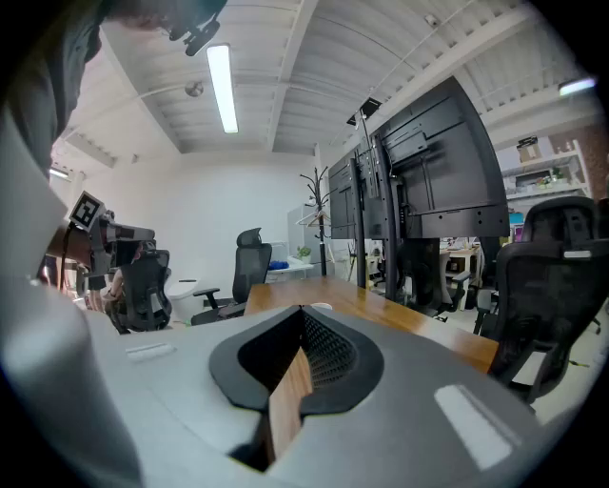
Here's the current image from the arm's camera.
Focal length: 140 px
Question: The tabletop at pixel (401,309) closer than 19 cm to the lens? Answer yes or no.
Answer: no

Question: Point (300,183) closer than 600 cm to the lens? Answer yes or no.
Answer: yes

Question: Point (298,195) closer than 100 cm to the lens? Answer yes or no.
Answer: no

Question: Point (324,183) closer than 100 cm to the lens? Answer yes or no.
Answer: no

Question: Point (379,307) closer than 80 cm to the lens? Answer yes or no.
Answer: yes

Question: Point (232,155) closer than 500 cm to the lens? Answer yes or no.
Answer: yes

